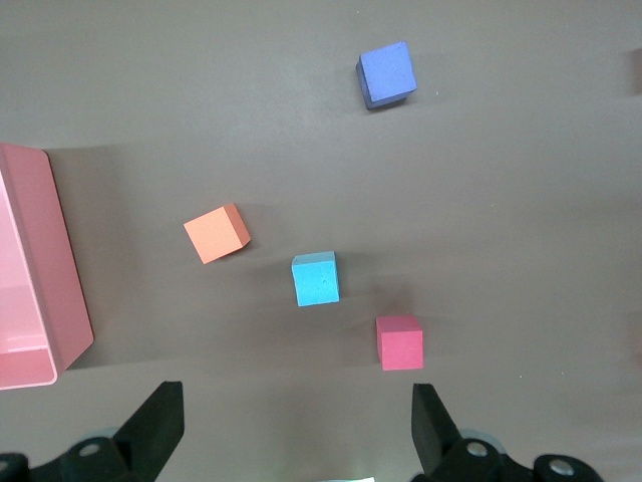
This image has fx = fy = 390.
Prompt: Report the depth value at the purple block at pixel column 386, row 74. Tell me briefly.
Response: Somewhere near 18.9 in.

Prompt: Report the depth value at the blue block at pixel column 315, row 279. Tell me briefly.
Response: Somewhere near 20.6 in.

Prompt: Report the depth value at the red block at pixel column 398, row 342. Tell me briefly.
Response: Somewhere near 21.7 in.

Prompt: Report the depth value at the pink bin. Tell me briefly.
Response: Somewhere near 20.4 in.

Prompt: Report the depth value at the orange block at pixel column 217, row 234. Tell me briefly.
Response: Somewhere near 20.3 in.

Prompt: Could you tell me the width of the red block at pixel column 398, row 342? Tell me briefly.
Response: Approximately 2.6 in.

